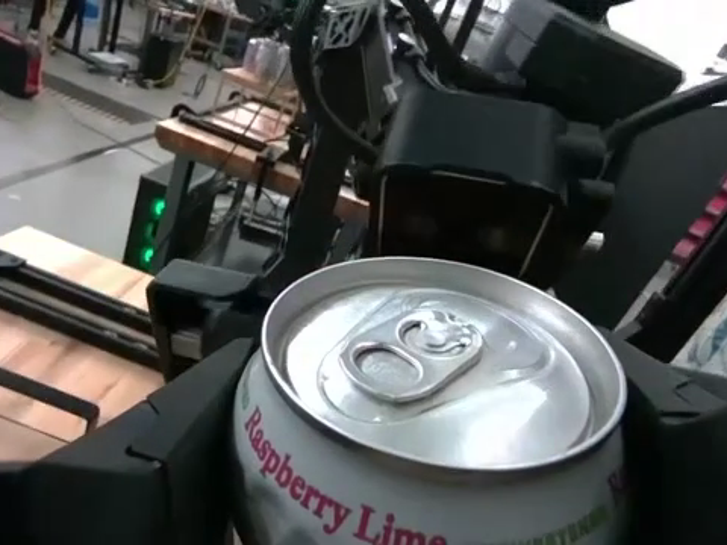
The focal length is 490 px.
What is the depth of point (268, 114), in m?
1.94
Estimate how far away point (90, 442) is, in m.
0.06
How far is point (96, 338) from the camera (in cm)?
56.4
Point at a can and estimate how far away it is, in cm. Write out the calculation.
Pixel: (430, 401)
Edges: (235, 401), (624, 401)
Apparent size = 624 - 235 = 389 px
Actual size ≈ 5.9 cm
Distance from the camera = focal length × actual size / apparent size = 490 × 5.9 / 389 = 7.4 cm
